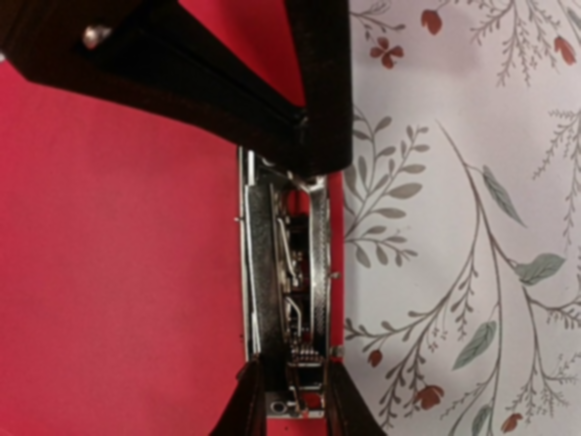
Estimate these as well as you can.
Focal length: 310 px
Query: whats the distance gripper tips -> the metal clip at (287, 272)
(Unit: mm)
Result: 35 mm.
